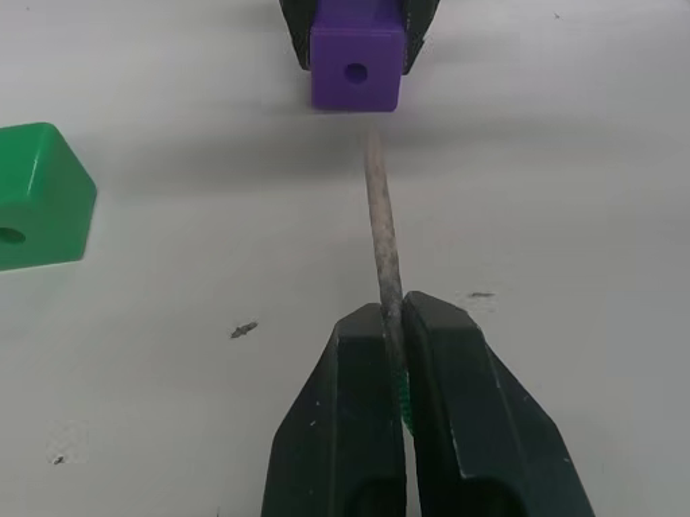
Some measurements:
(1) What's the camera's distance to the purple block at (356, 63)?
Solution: 16.7 cm
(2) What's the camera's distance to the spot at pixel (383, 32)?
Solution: 15.9 cm
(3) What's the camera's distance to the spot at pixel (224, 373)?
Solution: 13.1 cm
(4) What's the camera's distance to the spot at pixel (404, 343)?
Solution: 9.2 cm
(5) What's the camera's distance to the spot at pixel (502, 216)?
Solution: 15.2 cm
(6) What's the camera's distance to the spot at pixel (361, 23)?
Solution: 16.1 cm
